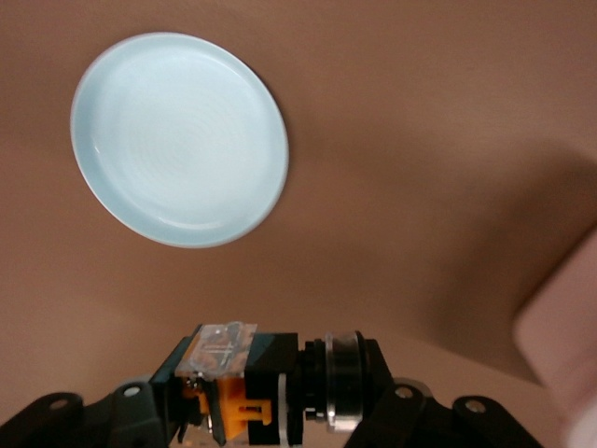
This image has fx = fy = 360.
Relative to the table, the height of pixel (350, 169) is 0 centimeters.
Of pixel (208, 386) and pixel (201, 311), pixel (201, 311) is lower.
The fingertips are 21 centimeters off the table.
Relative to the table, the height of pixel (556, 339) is 7 centimeters.
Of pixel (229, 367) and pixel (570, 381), pixel (570, 381) is lower.
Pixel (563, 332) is 7 centimeters above the table.
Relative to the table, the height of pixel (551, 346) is 7 centimeters.
